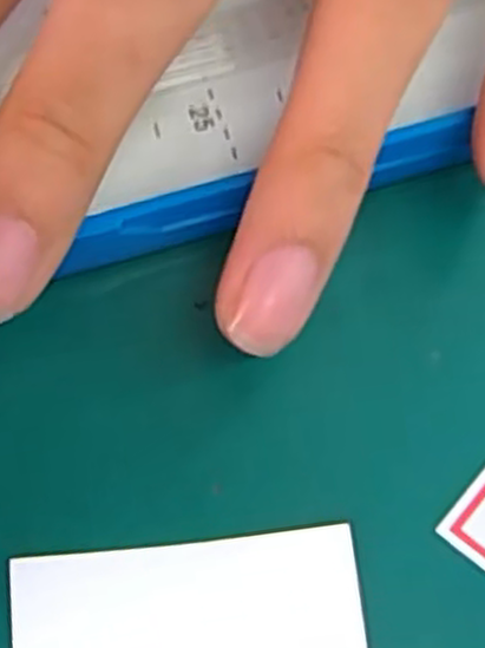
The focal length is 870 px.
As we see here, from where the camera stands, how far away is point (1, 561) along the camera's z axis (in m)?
0.111

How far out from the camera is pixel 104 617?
11.0cm

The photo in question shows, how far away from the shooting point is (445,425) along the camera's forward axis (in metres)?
0.129

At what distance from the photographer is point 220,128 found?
141mm

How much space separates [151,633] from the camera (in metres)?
0.110

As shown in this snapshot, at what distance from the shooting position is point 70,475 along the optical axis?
118 mm

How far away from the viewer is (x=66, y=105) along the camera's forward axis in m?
0.111

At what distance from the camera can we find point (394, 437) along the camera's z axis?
0.419 ft
